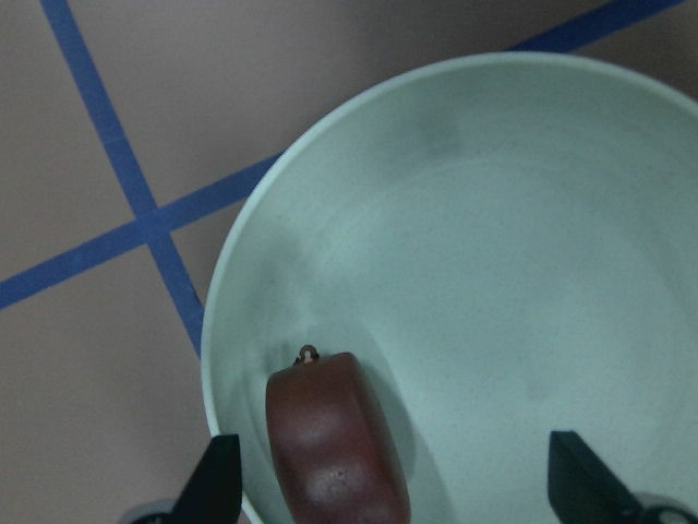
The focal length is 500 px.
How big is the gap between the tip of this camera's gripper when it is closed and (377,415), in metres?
0.010

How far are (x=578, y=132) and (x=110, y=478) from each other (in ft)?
0.713

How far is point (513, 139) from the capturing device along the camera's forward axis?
6.73 inches

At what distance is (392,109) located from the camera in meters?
0.159

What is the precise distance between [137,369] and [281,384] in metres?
0.069

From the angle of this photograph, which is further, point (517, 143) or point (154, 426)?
point (154, 426)

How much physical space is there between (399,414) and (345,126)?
0.105 metres

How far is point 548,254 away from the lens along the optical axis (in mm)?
177

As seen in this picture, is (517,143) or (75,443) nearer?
(517,143)

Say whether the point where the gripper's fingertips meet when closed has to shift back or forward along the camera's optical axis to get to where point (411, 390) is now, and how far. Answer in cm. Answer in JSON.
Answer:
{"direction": "forward", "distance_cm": 2.5}

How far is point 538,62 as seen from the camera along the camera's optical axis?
0.151 meters

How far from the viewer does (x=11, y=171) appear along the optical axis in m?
0.190

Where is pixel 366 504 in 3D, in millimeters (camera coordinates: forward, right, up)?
(152, 4, -73)

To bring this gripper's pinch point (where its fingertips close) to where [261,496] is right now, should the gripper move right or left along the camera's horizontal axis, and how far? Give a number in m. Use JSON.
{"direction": "left", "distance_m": 0.044}

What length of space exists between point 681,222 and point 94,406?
0.738ft

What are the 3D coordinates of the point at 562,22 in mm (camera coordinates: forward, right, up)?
(172, 71, 82)

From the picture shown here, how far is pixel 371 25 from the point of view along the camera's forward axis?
0.176 metres

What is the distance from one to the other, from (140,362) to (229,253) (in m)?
0.068

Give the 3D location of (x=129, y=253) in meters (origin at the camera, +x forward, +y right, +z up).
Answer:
(0.191, -0.085, 0.003)

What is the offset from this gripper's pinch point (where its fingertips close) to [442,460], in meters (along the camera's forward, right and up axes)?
(0.027, 0.021, -0.016)

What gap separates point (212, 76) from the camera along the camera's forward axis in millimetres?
182

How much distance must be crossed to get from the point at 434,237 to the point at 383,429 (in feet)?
0.222

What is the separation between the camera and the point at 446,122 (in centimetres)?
16.7

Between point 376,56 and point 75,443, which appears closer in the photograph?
point 376,56

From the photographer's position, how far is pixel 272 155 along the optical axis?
0.183m
